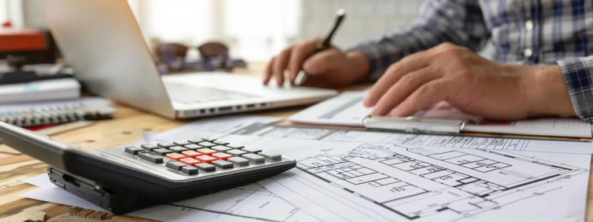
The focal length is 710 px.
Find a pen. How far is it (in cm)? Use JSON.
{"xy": [322, 45], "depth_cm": 100.3}
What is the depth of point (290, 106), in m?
0.823
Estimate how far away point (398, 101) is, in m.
0.702
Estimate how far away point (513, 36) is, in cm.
100.9
